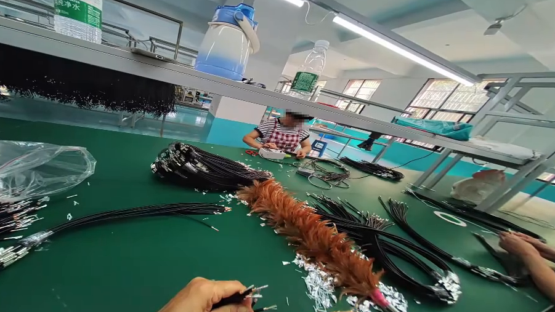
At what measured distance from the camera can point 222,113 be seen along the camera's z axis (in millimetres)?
1895

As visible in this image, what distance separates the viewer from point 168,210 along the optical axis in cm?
44.1

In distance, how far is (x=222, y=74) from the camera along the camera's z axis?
424 millimetres

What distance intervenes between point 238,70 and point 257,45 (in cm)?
8.0

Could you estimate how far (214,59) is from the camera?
0.40 metres

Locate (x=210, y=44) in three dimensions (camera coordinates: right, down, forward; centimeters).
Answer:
(-14.2, -31.7, 38.5)

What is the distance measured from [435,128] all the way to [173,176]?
1147 mm

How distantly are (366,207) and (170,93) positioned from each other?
75.15 inches

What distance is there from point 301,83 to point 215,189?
525 mm

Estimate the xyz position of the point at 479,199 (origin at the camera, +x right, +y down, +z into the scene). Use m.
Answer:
(1.435, 0.417, 1.704)

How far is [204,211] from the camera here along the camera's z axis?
0.52 meters

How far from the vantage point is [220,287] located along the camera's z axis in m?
0.23

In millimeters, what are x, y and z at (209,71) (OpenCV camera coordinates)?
(-154, -256, 412)

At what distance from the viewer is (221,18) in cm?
36.6

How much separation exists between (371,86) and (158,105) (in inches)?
346.86

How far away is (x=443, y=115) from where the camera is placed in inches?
257.94

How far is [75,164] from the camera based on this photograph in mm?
528

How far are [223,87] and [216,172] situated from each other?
343mm
